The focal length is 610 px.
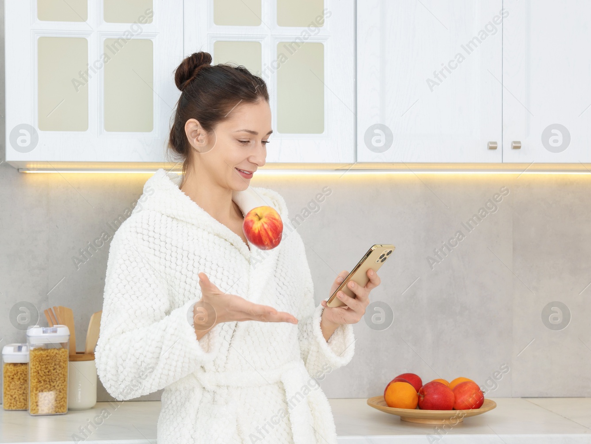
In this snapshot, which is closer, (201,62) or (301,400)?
(301,400)

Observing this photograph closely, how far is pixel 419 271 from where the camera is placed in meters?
1.93

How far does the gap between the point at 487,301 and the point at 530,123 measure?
0.61 meters

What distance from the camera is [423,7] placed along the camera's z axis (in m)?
1.61

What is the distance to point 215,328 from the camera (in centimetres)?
104

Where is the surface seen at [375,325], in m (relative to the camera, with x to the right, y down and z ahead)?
(0.25, 0.32, 1.91)

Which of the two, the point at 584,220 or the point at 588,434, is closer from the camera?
the point at 588,434

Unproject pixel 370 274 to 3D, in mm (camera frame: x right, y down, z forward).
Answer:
(144, 99, 1171)

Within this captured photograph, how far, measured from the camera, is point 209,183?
1.28m

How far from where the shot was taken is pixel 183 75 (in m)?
1.41

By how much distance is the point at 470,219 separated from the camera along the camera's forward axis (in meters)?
1.94

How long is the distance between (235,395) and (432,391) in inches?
24.2

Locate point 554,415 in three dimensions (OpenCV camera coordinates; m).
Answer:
(0.71, 0.53, 1.69)

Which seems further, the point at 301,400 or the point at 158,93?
the point at 158,93

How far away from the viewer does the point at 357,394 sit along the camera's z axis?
1895mm

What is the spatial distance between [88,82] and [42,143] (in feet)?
0.61

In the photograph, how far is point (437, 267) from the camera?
6.37ft

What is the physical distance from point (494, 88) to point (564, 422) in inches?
35.1

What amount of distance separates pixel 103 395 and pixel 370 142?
1.07m

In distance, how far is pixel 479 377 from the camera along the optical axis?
76.1 inches

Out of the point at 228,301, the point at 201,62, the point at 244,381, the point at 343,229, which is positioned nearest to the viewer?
the point at 228,301

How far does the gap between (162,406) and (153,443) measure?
21 centimetres

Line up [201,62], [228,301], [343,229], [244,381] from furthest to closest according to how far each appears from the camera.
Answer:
[343,229]
[201,62]
[244,381]
[228,301]
